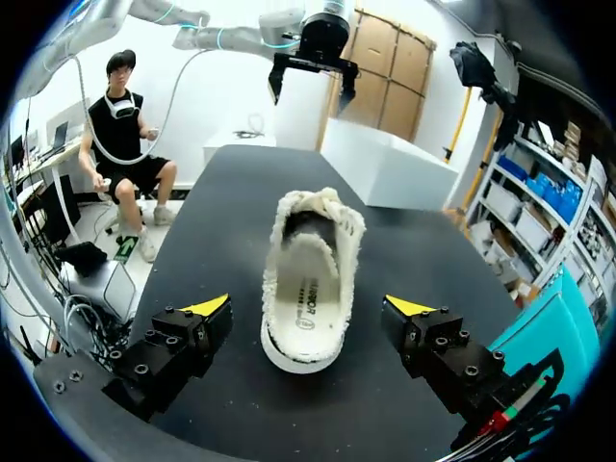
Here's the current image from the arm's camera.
the spot at pixel (428,325) distance to camera (mm) ... 62
measured depth of the spot at pixel (358,232) (mm) ... 186
farthest of the spot at pixel (212,186) and the spot at pixel (181,330) ... spot at pixel (212,186)
proximity winner the spot at pixel (453,290) vs the spot at pixel (363,337) ... spot at pixel (363,337)
